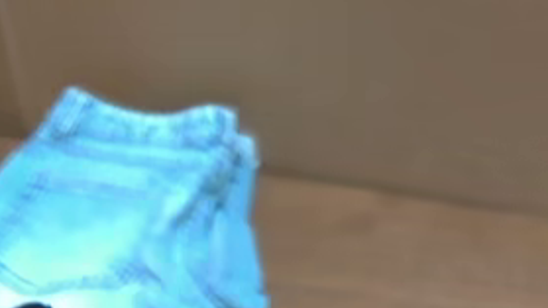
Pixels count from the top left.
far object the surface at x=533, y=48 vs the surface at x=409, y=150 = The surface at x=409, y=150
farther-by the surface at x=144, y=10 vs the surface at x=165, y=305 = 17 centimetres
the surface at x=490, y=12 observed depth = 54 centimetres
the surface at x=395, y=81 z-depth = 60 centimetres
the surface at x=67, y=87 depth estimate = 71 centimetres
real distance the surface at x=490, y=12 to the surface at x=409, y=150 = 16 centimetres
